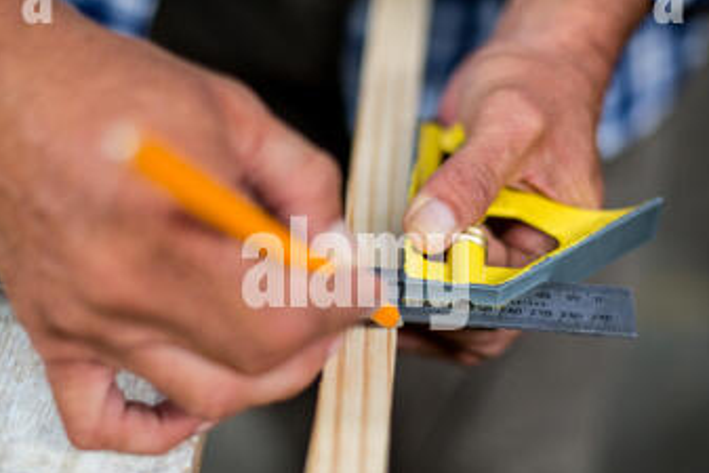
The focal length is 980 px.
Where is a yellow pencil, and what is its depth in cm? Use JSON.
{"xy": [217, 202], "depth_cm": 43.9}
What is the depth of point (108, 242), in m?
0.480
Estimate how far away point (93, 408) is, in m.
0.566
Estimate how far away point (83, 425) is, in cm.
57.3
